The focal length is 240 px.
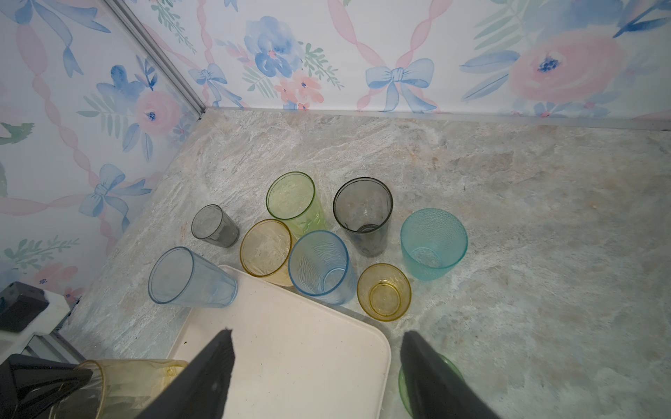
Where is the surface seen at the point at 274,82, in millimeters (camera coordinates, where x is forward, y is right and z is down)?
(658, -130, -333)

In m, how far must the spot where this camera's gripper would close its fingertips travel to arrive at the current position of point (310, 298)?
0.36

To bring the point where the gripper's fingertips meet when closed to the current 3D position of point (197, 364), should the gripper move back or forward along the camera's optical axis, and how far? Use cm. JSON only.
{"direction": "back", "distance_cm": 2.0}

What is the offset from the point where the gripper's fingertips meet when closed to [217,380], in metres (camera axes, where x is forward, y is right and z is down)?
(-0.014, -0.036, 0.004)

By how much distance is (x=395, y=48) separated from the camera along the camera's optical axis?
481mm

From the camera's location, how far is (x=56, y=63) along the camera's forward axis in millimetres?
539

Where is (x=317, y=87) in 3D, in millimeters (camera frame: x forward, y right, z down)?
(620, -10, -302)

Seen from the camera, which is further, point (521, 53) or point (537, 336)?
point (521, 53)

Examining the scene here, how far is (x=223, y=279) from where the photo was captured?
0.43 metres

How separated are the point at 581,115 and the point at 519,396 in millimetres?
497

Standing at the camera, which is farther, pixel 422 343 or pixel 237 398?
pixel 237 398

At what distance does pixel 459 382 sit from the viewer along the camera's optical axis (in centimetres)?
6.5

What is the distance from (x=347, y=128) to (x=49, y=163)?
714mm

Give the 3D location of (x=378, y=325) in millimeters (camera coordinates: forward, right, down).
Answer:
(387, 95, 178)

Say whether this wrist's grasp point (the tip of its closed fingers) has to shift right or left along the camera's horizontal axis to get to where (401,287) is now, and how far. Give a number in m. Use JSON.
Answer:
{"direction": "right", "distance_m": 0.130}

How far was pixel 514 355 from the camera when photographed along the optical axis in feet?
1.06

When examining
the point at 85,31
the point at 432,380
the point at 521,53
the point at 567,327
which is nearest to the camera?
the point at 432,380

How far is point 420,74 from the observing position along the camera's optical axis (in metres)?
0.51

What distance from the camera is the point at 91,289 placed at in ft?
1.94

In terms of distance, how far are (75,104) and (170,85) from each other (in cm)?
26.2

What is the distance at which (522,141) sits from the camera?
461 mm

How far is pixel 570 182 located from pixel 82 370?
2.505 ft

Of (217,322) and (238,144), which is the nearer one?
(217,322)

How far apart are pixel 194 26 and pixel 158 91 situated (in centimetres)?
25.5

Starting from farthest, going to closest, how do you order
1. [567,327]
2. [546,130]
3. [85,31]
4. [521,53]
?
1. [85,31]
2. [546,130]
3. [521,53]
4. [567,327]

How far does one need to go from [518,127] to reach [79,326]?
1.05 metres

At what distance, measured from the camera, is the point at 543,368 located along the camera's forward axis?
0.31m
